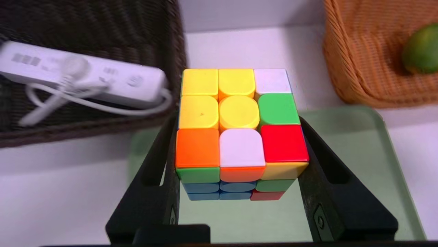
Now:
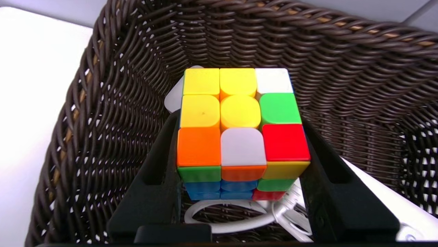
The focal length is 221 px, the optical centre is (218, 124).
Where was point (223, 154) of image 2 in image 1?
moved
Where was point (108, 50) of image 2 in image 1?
out of view
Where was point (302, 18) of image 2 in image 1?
out of view
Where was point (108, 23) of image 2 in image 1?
out of view
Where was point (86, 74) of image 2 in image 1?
out of view
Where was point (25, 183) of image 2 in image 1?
out of view
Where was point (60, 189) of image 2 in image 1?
out of view
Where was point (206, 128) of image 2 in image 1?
moved
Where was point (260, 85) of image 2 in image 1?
moved
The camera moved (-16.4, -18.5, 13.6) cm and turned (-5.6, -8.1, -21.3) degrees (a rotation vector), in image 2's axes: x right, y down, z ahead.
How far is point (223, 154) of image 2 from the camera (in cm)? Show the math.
Match in image 1: it moved, so can't triangulate
Depth ≈ 9.6 cm
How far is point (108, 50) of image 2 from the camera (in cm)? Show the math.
Match in image 1: out of view, so can't triangulate
Depth ≈ 13.2 cm
